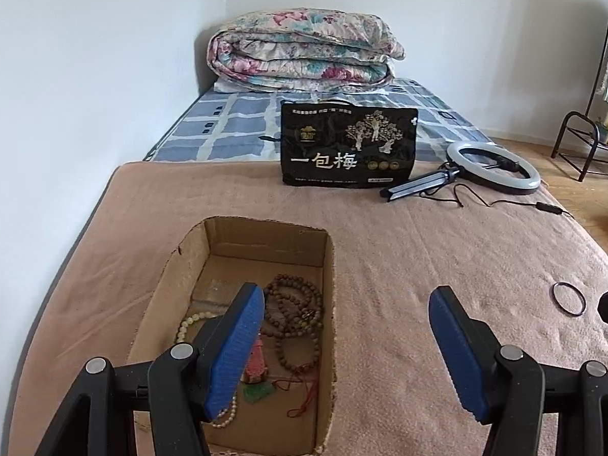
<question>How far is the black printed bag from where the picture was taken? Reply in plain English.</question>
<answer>About 20.8 in from the camera.</answer>
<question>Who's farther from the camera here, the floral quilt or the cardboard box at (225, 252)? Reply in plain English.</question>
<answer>The floral quilt lies farther out.</answer>
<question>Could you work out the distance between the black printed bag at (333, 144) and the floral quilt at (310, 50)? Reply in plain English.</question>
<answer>Estimated: 28.3 in.</answer>
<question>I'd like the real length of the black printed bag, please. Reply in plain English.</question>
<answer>Roughly 9.2 in.</answer>
